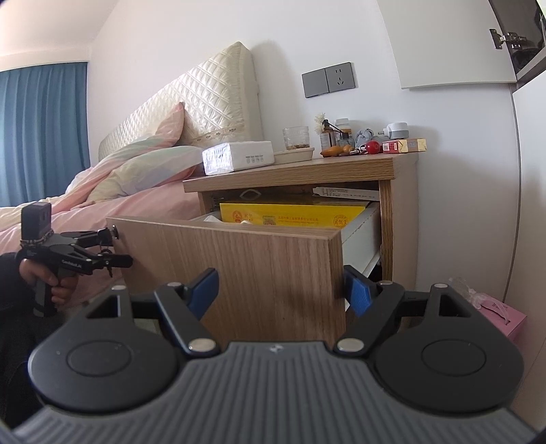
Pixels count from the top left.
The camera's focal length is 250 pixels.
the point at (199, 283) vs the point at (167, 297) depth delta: 2.8 centimeters
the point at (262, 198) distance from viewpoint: 46.0 centimeters
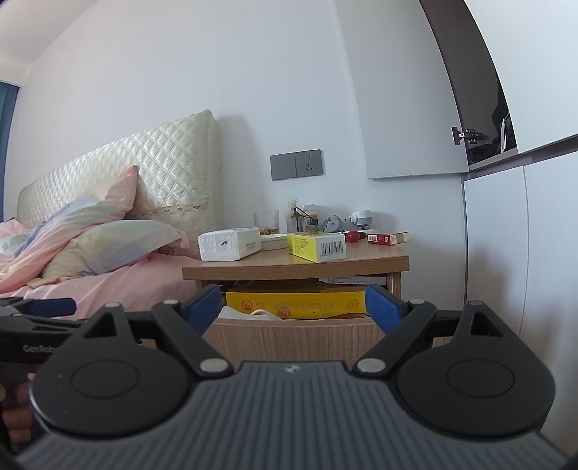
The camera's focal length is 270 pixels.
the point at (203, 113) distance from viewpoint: 85.6 centimeters
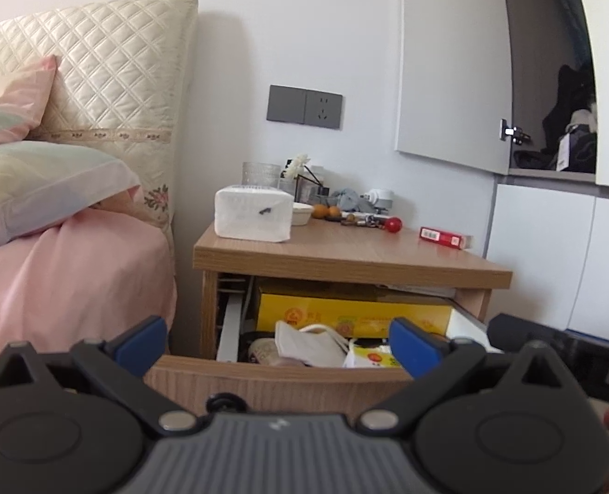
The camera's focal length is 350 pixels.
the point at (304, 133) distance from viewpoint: 76.2 centimeters
